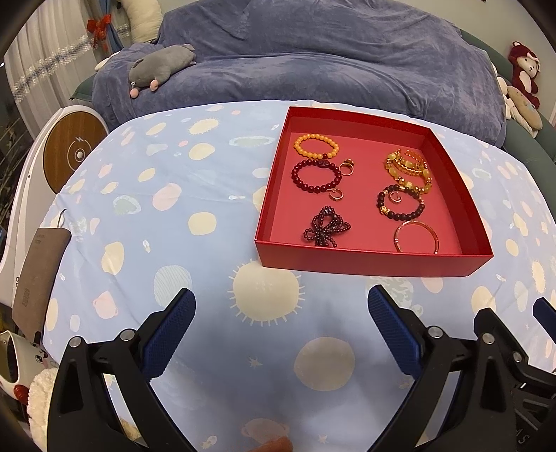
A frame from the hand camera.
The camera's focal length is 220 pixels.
Which one is closer to the lens, the grey plush toy located at (159,67) or the light blue cloth located at (174,206), in this image?
The light blue cloth
From the viewpoint of this shot, is the blue blanket located at (314,58) under 120 cm away? (yes/no)
Yes
please estimate depth for the shallow red box located at (371,268)
(Unit: cm)
17.8 cm
Is point (455,267) nearer to the camera than point (203,401), or the other way round?
Point (203,401)
Tell me by how much point (178,50) is farther from the camera than point (402,389). (Unit: cm)
68.5 cm
Estimate how far from the lens point (218,282) is. (Unit: cm)
19.8 cm
What depth does the camera see point (400,277) at (cm)?
18.8 cm
